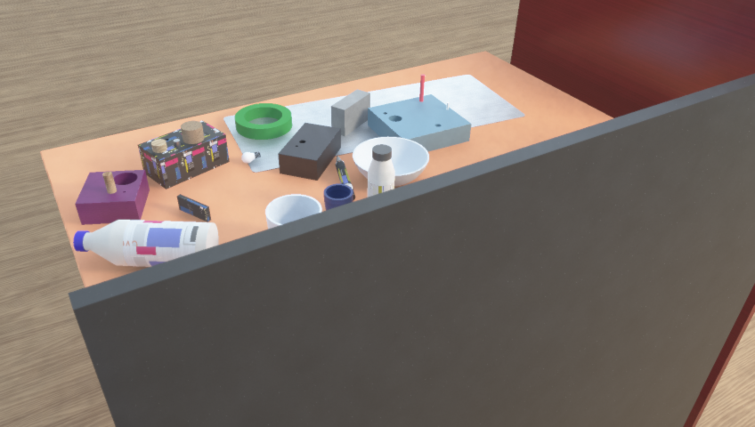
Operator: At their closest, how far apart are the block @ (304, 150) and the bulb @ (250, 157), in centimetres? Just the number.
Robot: 5.1
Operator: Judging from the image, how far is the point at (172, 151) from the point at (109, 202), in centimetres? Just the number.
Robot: 14.5
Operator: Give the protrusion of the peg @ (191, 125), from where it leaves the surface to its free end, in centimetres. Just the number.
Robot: 2.7
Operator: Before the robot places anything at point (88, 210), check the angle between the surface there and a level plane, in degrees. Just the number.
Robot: 90
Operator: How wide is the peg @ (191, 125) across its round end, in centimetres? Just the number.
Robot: 3.7
